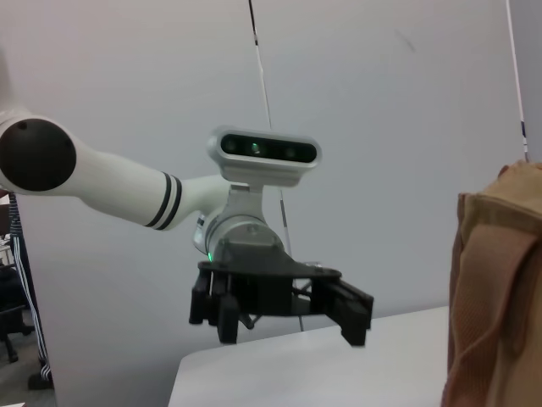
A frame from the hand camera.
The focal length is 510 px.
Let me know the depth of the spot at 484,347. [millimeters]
It's about 280mm away.
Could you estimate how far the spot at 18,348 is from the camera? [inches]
147.6in.
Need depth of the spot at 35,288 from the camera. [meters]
I'd estimate 0.800m.
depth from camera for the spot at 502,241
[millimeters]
Roughly 273mm.
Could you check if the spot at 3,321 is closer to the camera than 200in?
Yes
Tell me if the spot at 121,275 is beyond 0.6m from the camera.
Yes
